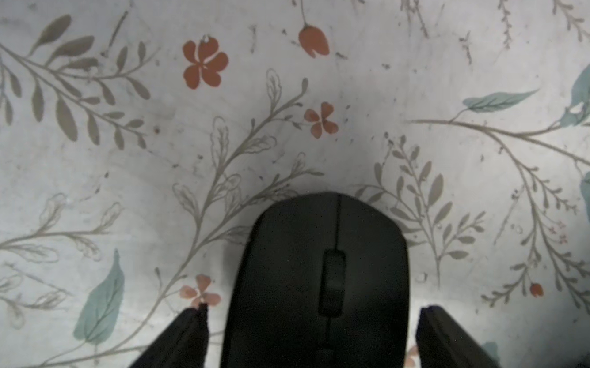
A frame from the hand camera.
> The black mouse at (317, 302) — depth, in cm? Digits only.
9.1
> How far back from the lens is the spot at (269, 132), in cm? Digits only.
10.7
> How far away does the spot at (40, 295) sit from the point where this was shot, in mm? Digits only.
118
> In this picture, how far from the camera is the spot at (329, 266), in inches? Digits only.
3.6
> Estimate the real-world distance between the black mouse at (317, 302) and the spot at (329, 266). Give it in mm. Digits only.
10
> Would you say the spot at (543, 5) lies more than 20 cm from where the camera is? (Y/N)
N.
